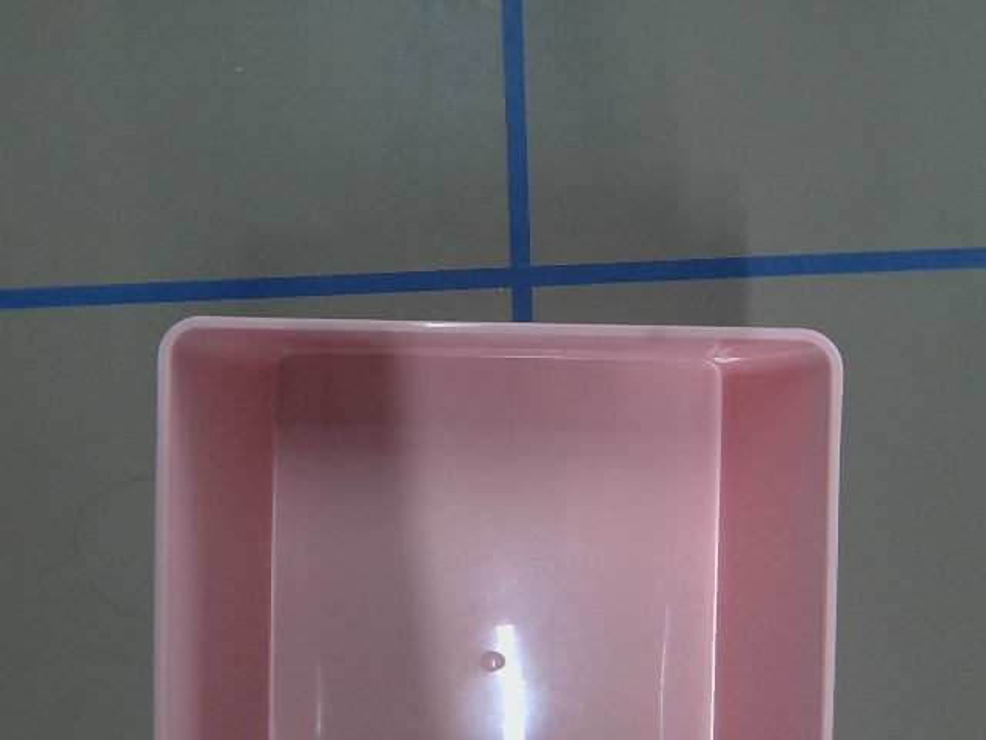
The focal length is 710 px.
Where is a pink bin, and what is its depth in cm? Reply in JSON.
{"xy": [436, 531], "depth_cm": 35.2}
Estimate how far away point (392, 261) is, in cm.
35.3
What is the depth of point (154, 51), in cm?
35.3
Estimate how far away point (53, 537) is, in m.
0.359
